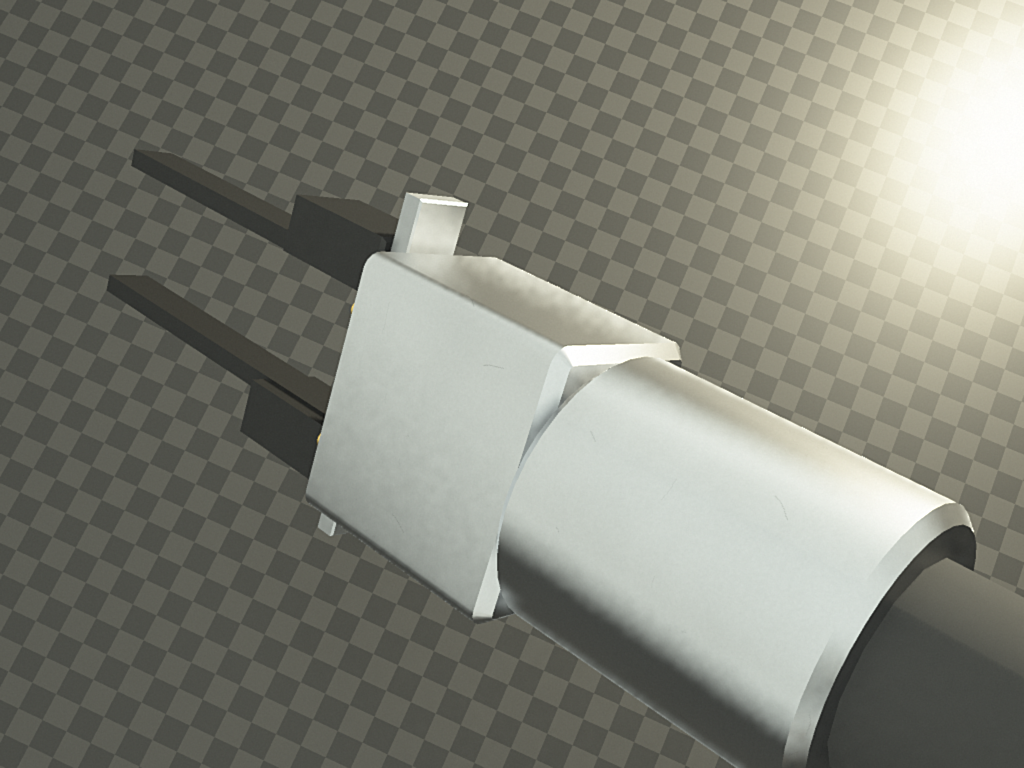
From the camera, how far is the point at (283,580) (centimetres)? 57 centimetres.
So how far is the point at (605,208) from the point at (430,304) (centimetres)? 36 centimetres.
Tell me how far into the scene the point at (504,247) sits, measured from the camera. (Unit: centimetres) 62 centimetres.
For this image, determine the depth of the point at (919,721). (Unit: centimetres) 21 centimetres.
